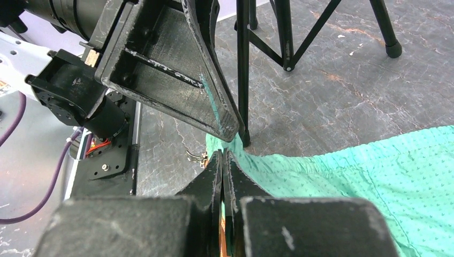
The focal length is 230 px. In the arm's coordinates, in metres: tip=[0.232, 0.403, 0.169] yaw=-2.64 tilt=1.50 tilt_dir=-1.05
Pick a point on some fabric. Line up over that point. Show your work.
Fabric: at (394, 171)
Spot straight below the gripper: (258, 216)
Offset right in the picture ≈ 0.148 m
Offset up in the picture ≈ 0.027 m
Picture right, in the arm's axes = (cos(yaw), sin(yaw)) = (cos(-2.64), sin(-2.64)) = (-0.877, -0.481)
Picture up, in the arm's axes = (-sin(yaw), cos(yaw)) = (0.481, -0.877)
Move = offset right × picture right + offset up × picture up = 0.148 × (-0.877, -0.481) + 0.027 × (0.481, -0.877) = (-0.117, -0.095) m
Target = tip + move = (0.232, 0.403) + (-0.117, -0.095) = (0.115, 0.308) m
Distance to move = √((-0.117)² + (-0.095)²) = 0.151 m
Lined up already (within 0.02 m)? 0.151 ≥ 0.02, so no
